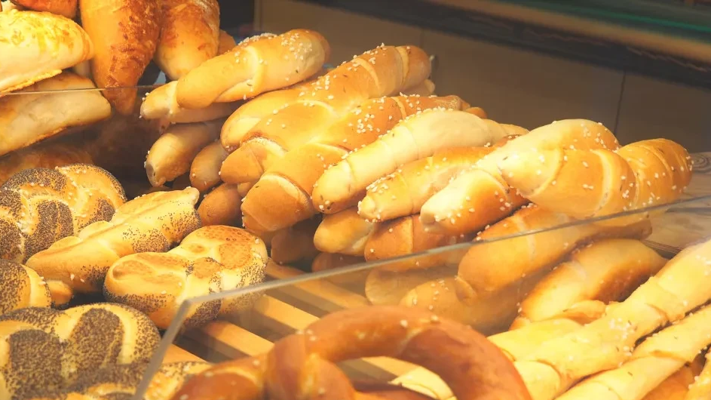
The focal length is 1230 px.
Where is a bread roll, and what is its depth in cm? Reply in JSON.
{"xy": [116, 241], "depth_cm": 80.9}
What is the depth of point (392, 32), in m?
1.10
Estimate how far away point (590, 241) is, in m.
0.64
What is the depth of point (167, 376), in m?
0.52
